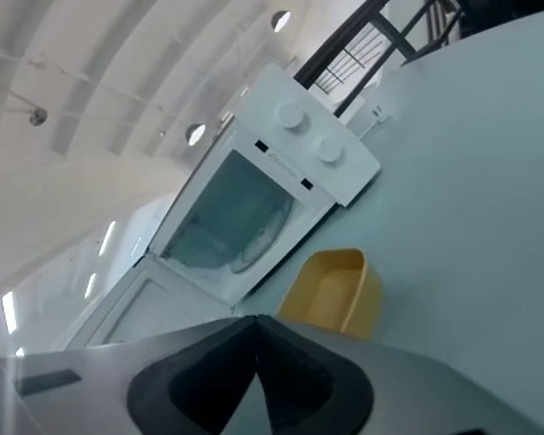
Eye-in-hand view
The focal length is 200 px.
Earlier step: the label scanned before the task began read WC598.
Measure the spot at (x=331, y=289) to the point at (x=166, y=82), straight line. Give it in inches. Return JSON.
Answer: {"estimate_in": 200.4}
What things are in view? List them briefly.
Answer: Microwave, yellow bin, pale tabletop, black gripper, ceiling lights, dark metal frame
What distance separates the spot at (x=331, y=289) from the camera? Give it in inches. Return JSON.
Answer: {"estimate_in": 10.2}
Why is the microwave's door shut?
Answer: The microwave's door is not shut; it is open.
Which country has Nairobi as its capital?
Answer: Kenya
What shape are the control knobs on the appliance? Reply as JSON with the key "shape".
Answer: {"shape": "round"}
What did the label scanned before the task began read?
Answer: The scanned label read WC598.
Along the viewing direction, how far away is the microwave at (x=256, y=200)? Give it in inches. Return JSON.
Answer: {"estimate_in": 24.9}
